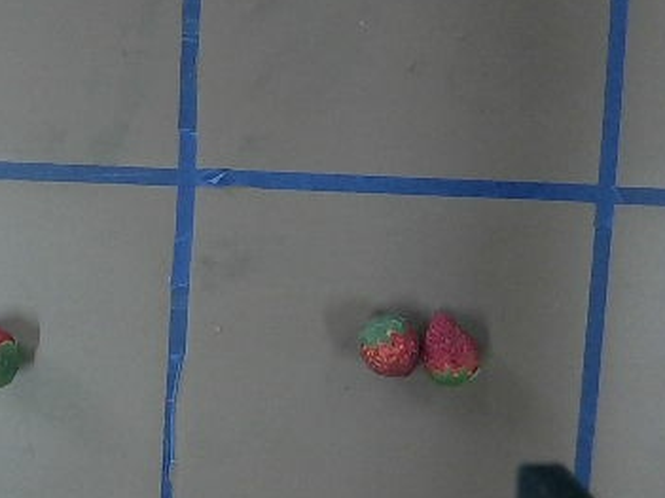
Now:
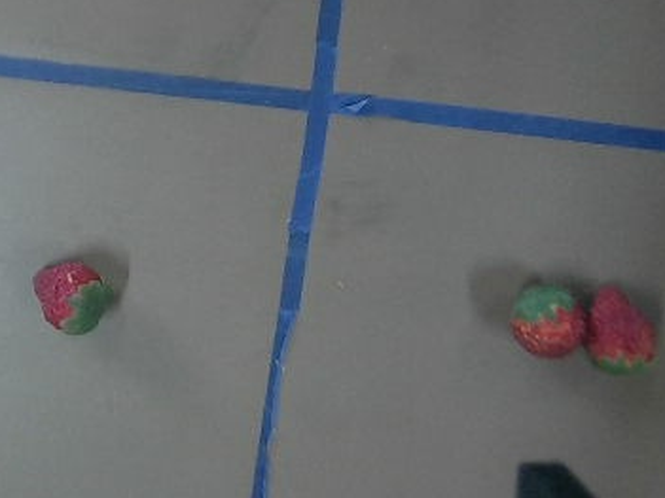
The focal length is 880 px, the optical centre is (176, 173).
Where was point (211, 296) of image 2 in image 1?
[111, 347]
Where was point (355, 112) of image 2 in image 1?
[215, 184]
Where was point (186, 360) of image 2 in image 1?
[95, 405]
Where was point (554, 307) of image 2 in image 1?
[389, 332]
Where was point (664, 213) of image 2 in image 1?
[479, 247]
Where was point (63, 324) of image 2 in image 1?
out of view
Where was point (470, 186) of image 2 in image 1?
[317, 237]
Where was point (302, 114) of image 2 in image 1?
[172, 188]
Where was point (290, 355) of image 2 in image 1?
[183, 393]
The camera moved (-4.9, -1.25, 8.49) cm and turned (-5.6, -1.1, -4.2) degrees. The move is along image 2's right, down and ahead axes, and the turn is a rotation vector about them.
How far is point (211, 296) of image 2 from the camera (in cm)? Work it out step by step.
Same point in image 1: (111, 347)
Lens distortion: small
Without the rotation = (111, 347) rotated by (5.6, 1.1, 4.2) degrees = (120, 254)
Disparity in x = 120 − 211 = -91 px
Pixels from centre = 120 − 176 = -56 px
Depth = (focal length × move right − pixels from centre × move ahead) / disparity = (880 × (-4.9) − (-56) × 8.49) / (-91) = (-4312 − (-475.44)) / (-91) = -3836.56 / (-91) = 42.2 cm
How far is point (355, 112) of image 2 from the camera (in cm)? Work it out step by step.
Same point in image 1: (215, 184)
Lens distortion: small
Without the rotation = (215, 184) rotated by (5.6, 1.1, 4.2) degrees = (234, 101)
Disparity in x = 234 − 355 = -121 px
Pixels from centre = 234 − 176 = 58 px
Depth = (focal length × move right − pixels from centre × move ahead) / disparity = (880 × (-4.9) − 58 × 8.49) / (-121) = (-4312 − 492.42) / (-121) = -4804.42 / (-121) = 39.7 cm
